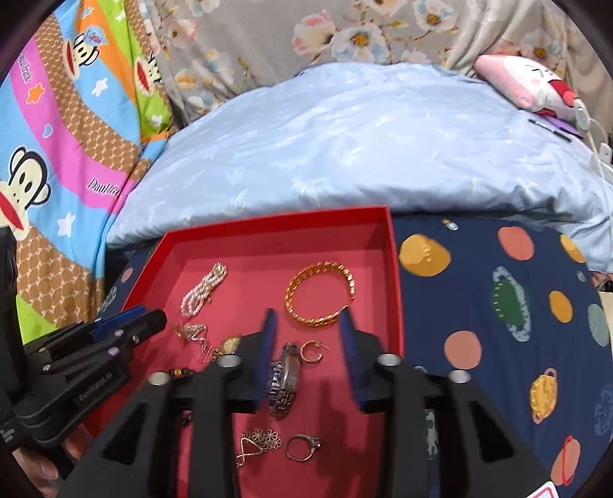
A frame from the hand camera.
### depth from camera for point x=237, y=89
80.1cm.

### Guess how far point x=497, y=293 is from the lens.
14.9cm.

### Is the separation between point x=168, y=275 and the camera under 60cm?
Yes.

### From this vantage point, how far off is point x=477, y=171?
20.6cm.

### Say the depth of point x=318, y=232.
20.7cm.

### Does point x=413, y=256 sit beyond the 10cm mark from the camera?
Yes.

